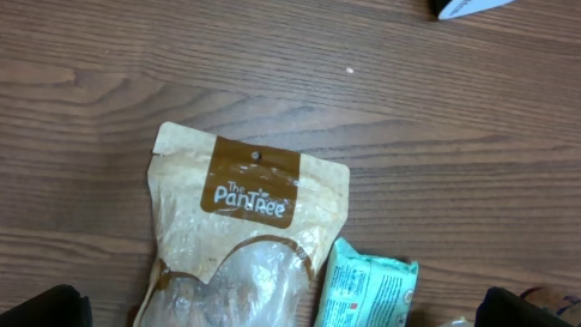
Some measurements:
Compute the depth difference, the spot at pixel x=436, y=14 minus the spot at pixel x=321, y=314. The spot at pixel x=436, y=14 is farther by 51 millimetres.
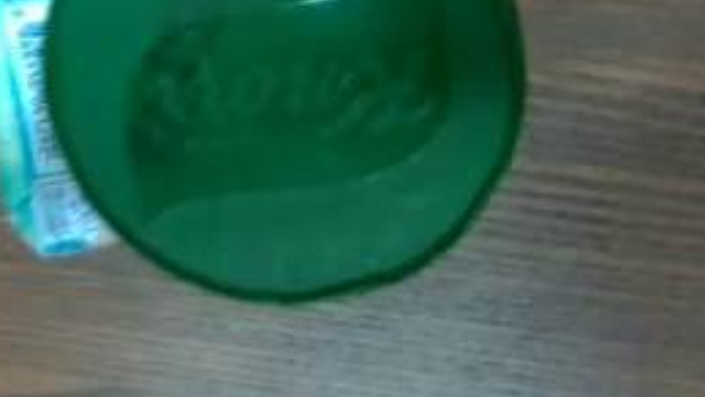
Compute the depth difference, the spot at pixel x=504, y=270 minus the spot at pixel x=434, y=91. The spot at pixel x=504, y=270 is farther by 102 millimetres.
